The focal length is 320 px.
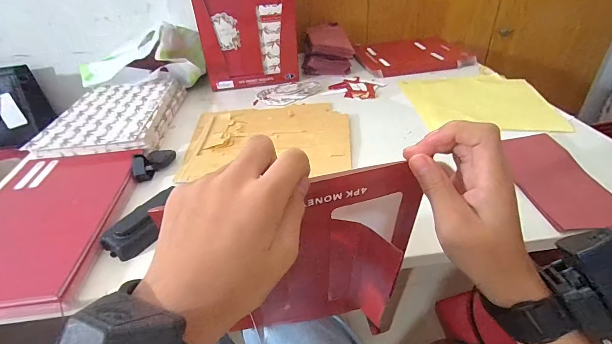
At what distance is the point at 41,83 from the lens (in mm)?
886

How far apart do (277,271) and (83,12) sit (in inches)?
38.68

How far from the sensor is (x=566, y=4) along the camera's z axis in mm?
951

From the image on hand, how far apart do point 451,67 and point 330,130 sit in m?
0.419

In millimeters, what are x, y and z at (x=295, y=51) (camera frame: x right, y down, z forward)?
(-23, -267, 707)

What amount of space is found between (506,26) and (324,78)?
0.687 meters

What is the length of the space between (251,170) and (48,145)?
491 millimetres

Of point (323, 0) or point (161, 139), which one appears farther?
point (323, 0)

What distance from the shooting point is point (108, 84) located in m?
0.689

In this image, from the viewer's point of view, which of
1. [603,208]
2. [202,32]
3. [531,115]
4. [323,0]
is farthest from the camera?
[323,0]

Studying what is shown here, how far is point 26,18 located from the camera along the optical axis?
2.677 ft

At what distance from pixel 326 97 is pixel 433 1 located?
1.723 ft

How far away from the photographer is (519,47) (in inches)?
40.99

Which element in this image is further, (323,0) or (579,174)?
(323,0)

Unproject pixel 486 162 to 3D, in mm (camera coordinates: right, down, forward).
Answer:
(112, -6, 198)

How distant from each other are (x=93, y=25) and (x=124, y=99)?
38.0cm

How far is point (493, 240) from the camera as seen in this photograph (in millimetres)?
201

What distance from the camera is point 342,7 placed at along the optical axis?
2.898 ft

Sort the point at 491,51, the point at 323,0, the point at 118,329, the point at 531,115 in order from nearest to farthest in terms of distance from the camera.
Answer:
the point at 118,329 < the point at 531,115 < the point at 323,0 < the point at 491,51

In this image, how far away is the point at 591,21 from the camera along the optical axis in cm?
99.0

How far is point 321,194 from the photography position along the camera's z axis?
0.223 m

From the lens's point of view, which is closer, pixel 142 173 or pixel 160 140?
pixel 142 173

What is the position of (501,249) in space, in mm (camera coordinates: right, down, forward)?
(123, 49, 201)
